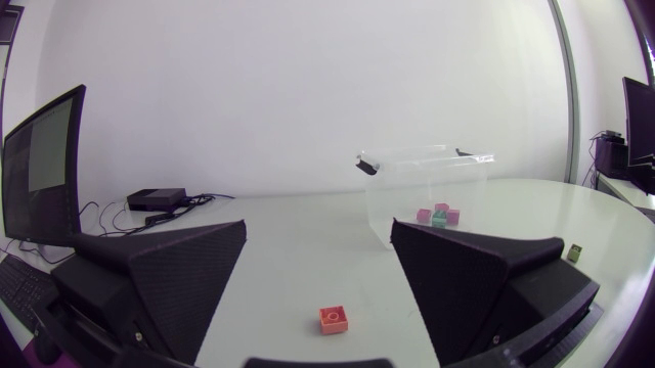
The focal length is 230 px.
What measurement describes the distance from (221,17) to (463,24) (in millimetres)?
958

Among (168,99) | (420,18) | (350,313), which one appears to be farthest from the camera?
(168,99)

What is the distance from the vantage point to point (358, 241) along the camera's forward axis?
47.1 cm

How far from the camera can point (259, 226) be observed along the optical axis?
574 millimetres

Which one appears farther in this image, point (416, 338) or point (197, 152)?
point (197, 152)

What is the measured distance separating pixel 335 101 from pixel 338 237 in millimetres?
460

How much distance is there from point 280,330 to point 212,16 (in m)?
0.970

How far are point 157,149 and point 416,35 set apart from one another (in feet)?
3.645

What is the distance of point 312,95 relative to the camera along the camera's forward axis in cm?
75.5

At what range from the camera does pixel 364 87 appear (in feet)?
2.453

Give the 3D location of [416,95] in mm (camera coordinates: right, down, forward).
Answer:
(351, -255, 750)

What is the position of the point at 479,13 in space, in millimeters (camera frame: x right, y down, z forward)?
(706, -669, 660)

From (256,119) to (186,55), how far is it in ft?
1.302

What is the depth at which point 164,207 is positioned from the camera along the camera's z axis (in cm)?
67.4

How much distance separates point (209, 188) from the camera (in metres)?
0.824

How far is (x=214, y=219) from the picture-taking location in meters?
0.623

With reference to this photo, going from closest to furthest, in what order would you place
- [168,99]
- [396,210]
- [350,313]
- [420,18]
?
[350,313]
[396,210]
[420,18]
[168,99]

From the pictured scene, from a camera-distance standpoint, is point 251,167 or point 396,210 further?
point 251,167

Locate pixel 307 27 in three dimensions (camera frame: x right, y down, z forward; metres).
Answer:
(-0.036, -0.486, 0.703)

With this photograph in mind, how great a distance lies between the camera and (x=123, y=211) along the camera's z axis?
67.5cm

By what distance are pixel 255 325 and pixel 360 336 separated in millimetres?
139

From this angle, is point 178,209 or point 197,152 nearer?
point 178,209

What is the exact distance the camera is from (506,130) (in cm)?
76.6
